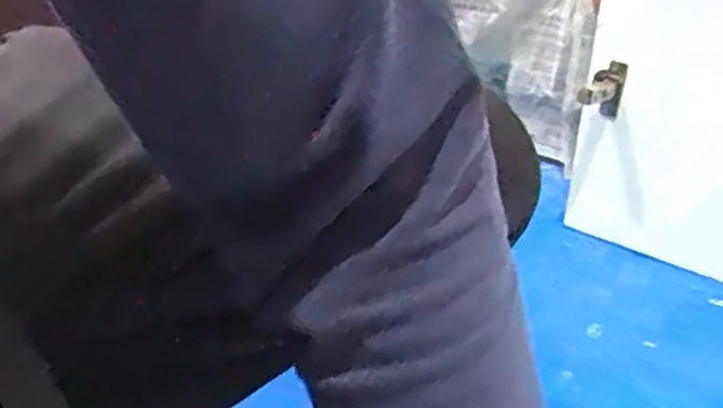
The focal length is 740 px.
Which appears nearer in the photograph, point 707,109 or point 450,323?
point 450,323

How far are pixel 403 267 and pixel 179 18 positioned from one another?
3.81 inches

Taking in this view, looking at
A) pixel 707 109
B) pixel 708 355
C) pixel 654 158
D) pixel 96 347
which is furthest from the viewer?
pixel 654 158

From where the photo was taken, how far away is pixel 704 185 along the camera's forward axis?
3.825ft

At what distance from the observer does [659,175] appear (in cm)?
122.1

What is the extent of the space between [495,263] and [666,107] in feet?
3.235

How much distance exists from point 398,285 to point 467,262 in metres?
0.023

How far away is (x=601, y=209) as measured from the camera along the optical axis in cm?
95.2

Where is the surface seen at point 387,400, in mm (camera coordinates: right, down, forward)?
(8, 64, 239)

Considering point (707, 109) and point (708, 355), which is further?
point (707, 109)

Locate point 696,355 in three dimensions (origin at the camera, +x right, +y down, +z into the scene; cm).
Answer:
(31.0, 14.0, 66.9)

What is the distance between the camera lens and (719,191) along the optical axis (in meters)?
1.151

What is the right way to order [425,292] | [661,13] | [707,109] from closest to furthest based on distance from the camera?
[425,292], [661,13], [707,109]

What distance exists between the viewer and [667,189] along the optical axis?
1237 mm

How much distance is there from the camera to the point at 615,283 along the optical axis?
77.3 cm

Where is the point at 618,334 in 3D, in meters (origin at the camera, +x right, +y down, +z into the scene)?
(0.250, 0.127, 0.708)

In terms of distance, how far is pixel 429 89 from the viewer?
0.208 m

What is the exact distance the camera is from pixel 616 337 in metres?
0.705

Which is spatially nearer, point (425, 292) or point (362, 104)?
point (362, 104)

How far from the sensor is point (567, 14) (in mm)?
904

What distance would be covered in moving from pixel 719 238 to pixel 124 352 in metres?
1.141

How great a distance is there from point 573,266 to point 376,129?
64.3 centimetres

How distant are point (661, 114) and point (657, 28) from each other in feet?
0.596
